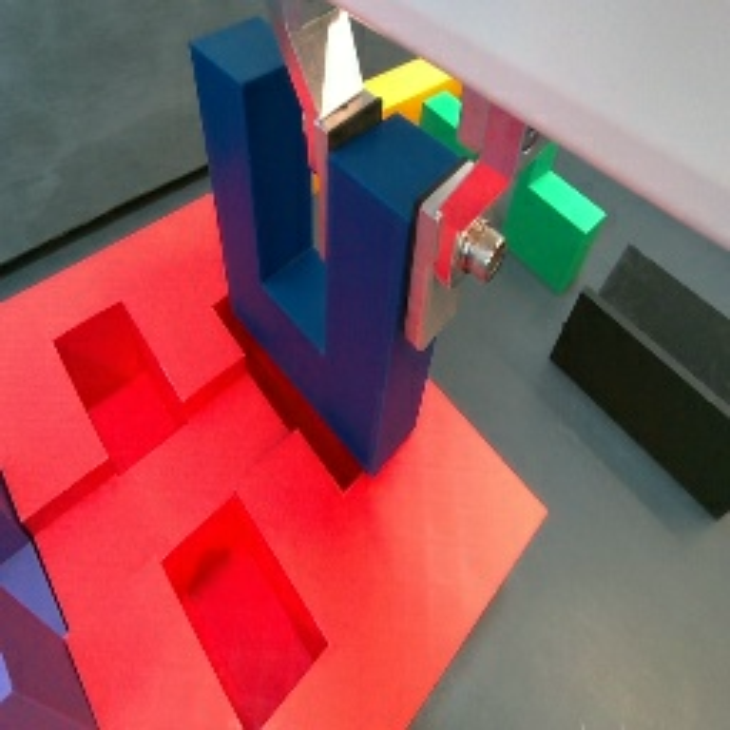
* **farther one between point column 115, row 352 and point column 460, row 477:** point column 115, row 352
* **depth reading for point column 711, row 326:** 0.295 m
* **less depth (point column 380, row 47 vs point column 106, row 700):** point column 106, row 700
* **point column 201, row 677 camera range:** 0.151 m
